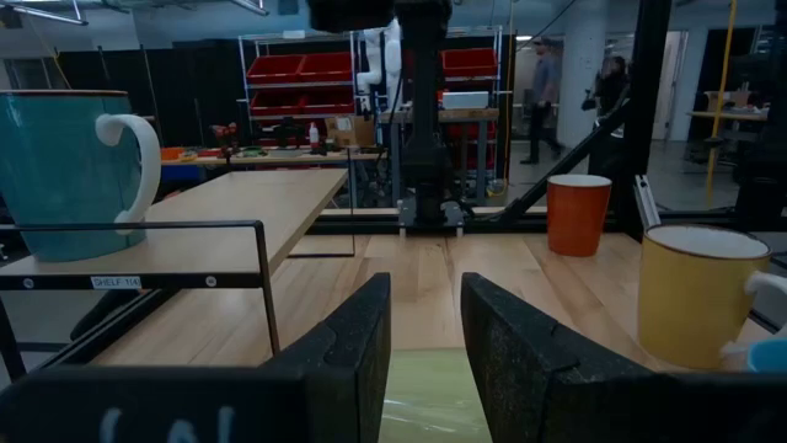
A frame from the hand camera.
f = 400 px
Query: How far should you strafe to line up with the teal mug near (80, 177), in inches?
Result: For the teal mug near (80, 177): 9.2in left.
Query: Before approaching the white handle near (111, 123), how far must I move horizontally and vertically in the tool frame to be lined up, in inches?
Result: Go 8.3in left and 1.1in up.
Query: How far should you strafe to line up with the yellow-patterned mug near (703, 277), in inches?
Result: For the yellow-patterned mug near (703, 277): 10.0in right.
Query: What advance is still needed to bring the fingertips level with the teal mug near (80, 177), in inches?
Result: 6.9in or so.
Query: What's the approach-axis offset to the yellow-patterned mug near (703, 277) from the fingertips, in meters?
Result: About 0.209m.
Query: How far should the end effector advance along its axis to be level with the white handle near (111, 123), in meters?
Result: The white handle near (111, 123): 0.187m.
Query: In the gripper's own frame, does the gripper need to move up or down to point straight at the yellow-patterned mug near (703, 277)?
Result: It's down in the gripper's frame.
